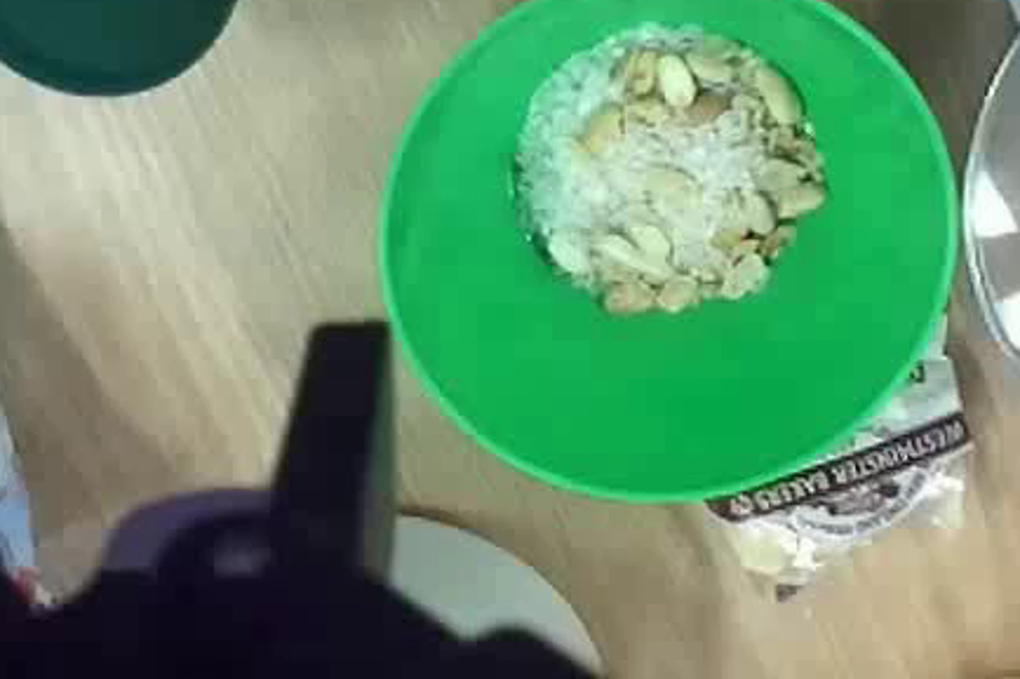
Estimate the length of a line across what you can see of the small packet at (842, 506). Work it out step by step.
Physical size ≈ 8.5 cm
Edges: (753, 571), (964, 418)
Size in pixels = √((964 − 753)² + (571 − 418)²) = 261 px
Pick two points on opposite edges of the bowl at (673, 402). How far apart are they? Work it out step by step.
Physical size ≈ 16.0 cm
Edges: (381, 233), (957, 233)
Size in pixels = 957 − 381 = 576 px
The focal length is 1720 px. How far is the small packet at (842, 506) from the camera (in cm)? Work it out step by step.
Depth = focal length × physical size / size in pixels = 1720 × 8.5 / 261 = 56.0 cm
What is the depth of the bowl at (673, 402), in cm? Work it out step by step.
Depth = focal length × physical size / size in pixels = 1720 × 16.0 / 576 = 47.8 cm
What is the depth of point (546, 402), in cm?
50.0
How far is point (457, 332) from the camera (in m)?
0.49
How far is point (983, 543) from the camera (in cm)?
58.9
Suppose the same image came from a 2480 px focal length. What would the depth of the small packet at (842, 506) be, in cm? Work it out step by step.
Depth = focal length × physical size / size in pixels = 2480 × 8.5 / 261 = 80.8 cm
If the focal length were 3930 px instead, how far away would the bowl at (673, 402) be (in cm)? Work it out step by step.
Depth = focal length × physical size / size in pixels = 3930 × 16.0 / 576 = 109.2 cm
